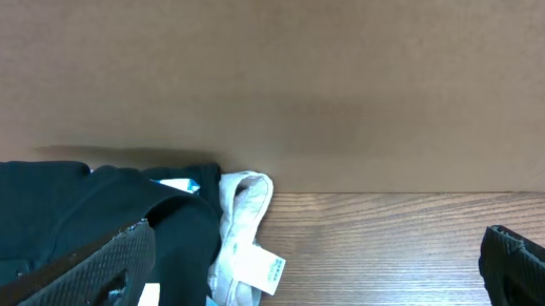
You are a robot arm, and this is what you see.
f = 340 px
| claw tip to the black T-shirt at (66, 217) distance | 25.9 centimetres |
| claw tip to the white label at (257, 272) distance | 30.2 centimetres |
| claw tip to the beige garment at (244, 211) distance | 31.9 centimetres |
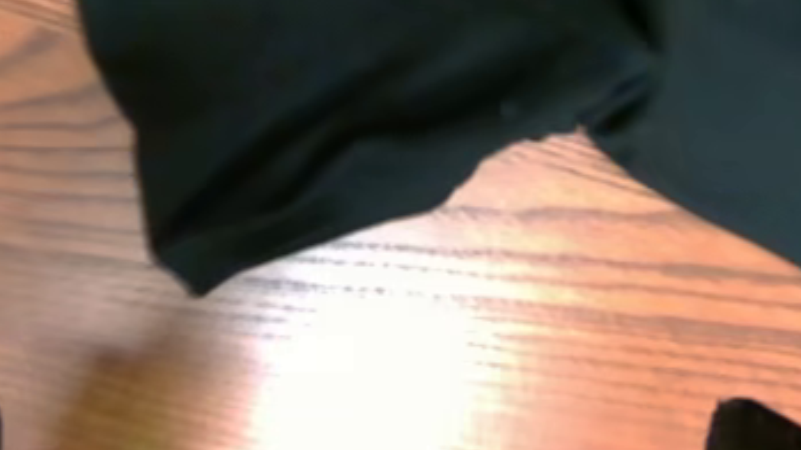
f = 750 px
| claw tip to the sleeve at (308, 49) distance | 15.1 centimetres |
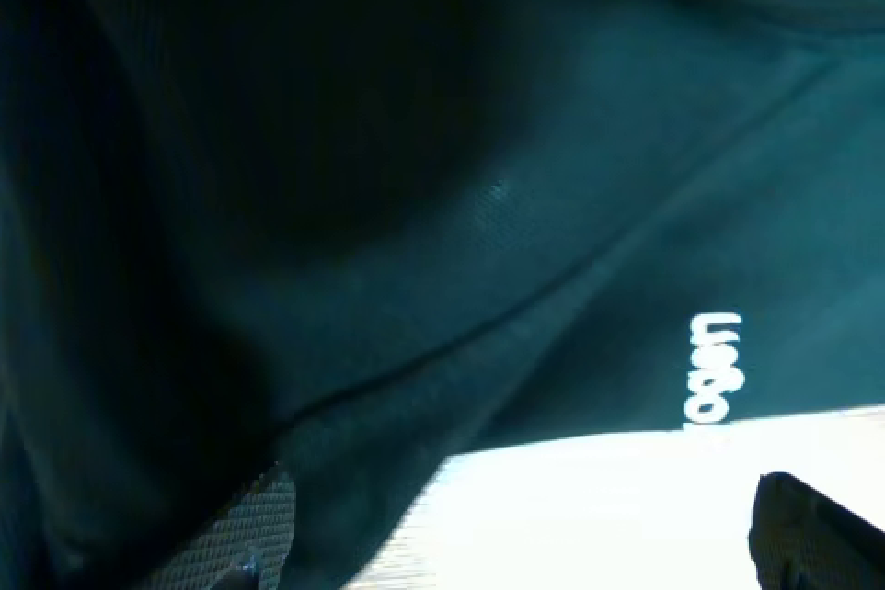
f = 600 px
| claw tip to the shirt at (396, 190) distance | 6.4 centimetres |
